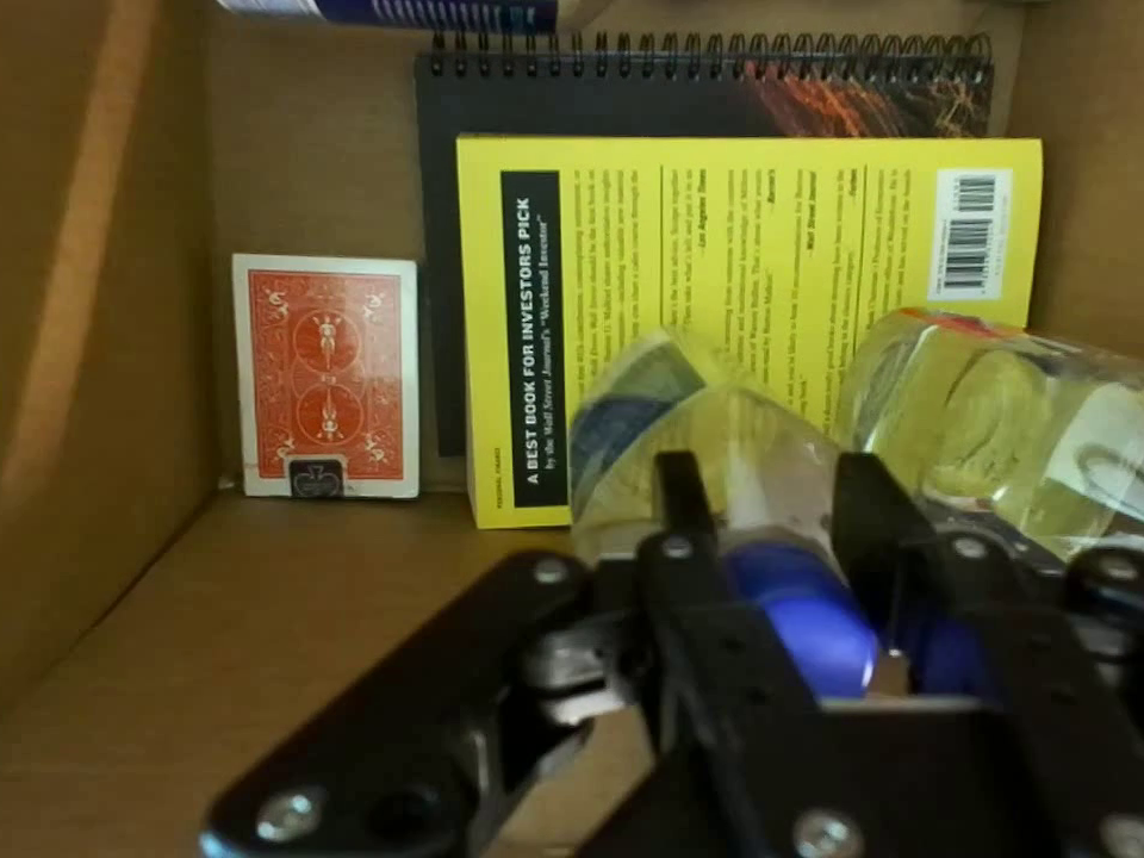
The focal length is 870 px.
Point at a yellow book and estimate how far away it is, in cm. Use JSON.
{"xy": [752, 242], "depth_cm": 30.9}
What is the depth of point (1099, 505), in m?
0.199
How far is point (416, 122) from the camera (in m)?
0.315
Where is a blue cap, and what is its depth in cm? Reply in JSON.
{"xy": [784, 579], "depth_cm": 14.7}
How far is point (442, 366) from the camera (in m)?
0.335
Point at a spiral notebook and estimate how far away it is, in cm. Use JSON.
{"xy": [646, 85], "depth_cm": 32.1}
